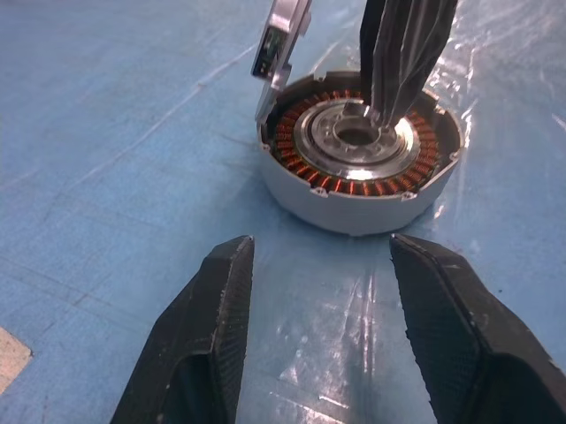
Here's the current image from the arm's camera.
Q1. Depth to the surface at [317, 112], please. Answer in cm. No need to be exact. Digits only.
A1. 17

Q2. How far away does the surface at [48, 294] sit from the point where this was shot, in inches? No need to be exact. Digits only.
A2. 6

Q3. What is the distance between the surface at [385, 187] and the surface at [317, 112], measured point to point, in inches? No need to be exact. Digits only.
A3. 2

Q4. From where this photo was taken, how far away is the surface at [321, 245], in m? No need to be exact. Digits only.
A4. 0.15

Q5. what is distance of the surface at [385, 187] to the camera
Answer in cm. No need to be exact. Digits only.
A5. 14

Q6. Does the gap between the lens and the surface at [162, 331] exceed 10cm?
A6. No.

